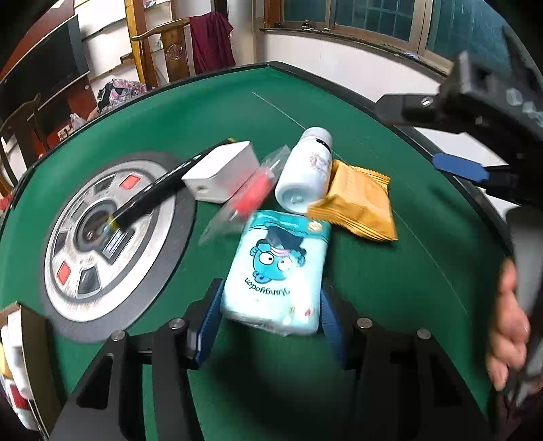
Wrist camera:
how far away is the spot at pixel (177, 157) from the camera in this shot
Report lengths in centimetres.
About 20.8cm
Let me know the depth of the spot at pixel (324, 66). Report lengths in centimetres.
About 102.9cm
Is the spot at pixel (255, 52) further away from the camera than the spot at pixel (105, 296)? Reply YES or NO.
YES
Give the 3D distance separating the spot at pixel (315, 258) and the spot at pixel (324, 66). Report lengths in centimetres.
About 144.3cm
quick q: the spot at pixel (370, 120) under 20cm from the cam? Reply YES or NO.
NO
Depth-wise, how much farther is the spot at pixel (351, 67) than the spot at pixel (315, 258)? Report lengths in centimetres.
About 75.3cm
